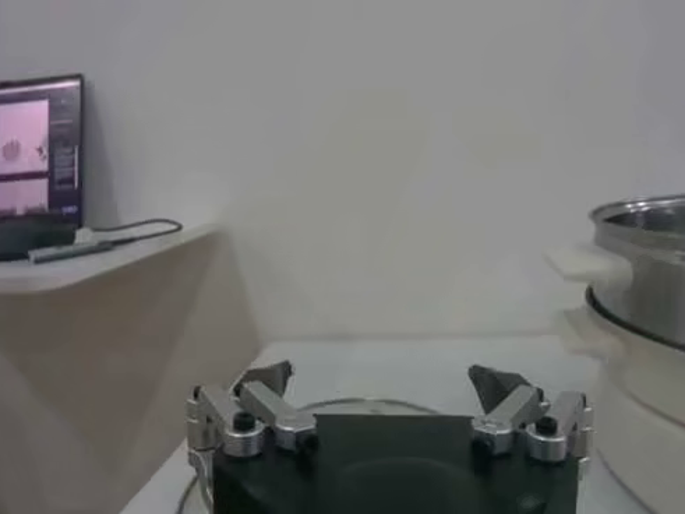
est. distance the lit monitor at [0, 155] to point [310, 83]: 558 millimeters
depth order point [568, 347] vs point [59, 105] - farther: point [59, 105]
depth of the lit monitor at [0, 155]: 818 millimeters
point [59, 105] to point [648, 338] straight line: 909 millimeters
